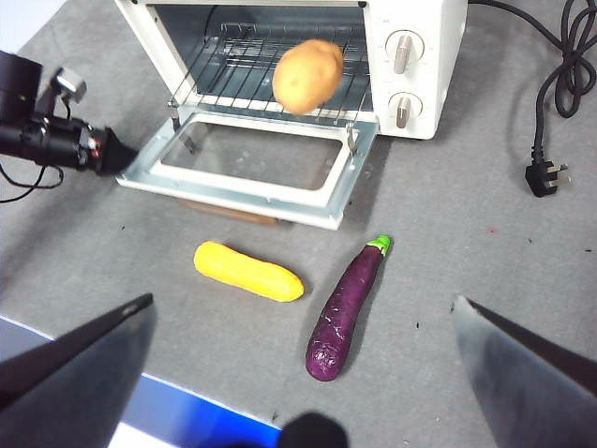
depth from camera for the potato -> About 17.3 in
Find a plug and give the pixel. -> column 547, row 174
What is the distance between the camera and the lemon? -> This photo doesn't show any lemon.
